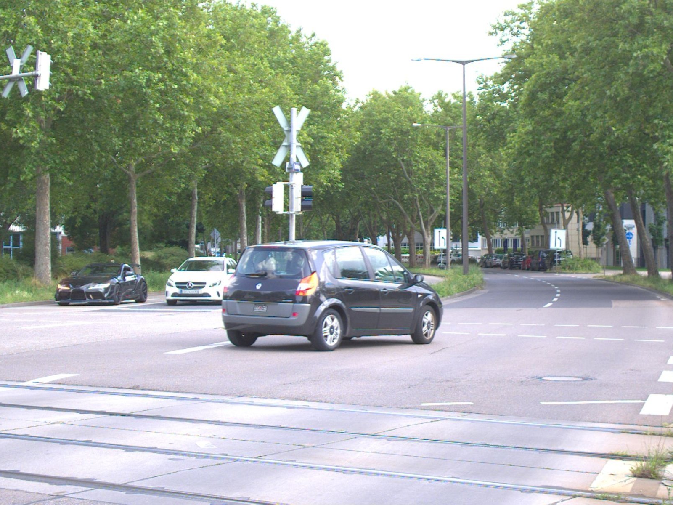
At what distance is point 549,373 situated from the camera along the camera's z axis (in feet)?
56.4

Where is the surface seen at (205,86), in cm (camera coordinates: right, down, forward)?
(-443, -558, 4880)

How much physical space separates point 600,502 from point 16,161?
50005 millimetres

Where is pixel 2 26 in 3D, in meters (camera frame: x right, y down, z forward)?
(-10.63, -7.15, 45.73)

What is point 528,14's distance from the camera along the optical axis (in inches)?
2853

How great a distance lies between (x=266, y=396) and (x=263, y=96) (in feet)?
161

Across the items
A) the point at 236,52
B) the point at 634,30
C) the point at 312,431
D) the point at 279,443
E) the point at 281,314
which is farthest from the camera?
the point at 236,52

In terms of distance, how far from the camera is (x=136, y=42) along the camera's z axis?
46.6 meters

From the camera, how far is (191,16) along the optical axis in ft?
154

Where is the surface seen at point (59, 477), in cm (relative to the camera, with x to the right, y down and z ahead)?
(-183, 147, 947)

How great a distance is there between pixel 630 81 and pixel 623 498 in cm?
3734

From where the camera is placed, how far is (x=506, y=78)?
239ft

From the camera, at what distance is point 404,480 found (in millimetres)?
9539

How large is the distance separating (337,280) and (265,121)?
44167 mm

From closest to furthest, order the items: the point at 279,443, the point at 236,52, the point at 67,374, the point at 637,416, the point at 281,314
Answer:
1. the point at 279,443
2. the point at 637,416
3. the point at 67,374
4. the point at 281,314
5. the point at 236,52

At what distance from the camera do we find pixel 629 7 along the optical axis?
47.4m

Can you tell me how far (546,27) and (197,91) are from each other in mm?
27345

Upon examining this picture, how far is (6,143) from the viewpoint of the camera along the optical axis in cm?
5713

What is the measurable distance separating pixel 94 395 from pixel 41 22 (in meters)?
31.0

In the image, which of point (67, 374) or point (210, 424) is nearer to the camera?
point (210, 424)

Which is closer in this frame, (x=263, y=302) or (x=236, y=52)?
(x=263, y=302)

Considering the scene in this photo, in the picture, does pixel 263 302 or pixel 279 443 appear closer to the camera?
pixel 279 443

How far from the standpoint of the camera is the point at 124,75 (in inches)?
1847
